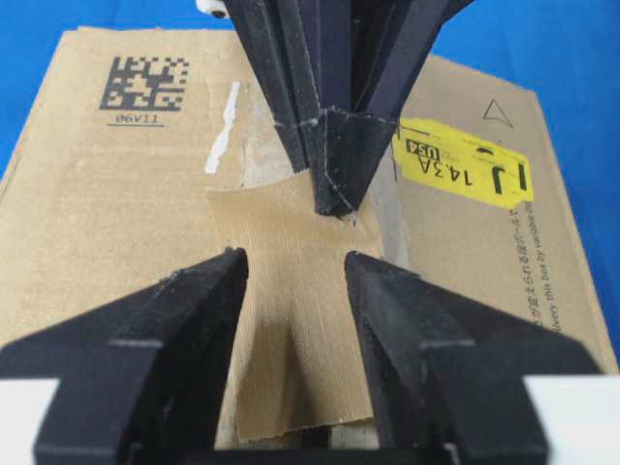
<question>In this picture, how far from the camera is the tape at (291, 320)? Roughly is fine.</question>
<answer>18cm</answer>
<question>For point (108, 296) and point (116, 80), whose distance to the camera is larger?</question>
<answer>Point (116, 80)</answer>
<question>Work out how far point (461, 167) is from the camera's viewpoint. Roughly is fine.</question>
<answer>24cm</answer>
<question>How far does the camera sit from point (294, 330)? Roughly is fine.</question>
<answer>18cm</answer>
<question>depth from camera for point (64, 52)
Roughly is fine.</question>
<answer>25cm</answer>
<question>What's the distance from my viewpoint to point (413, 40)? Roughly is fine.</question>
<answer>15cm</answer>
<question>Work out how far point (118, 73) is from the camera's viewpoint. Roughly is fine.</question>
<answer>24cm</answer>
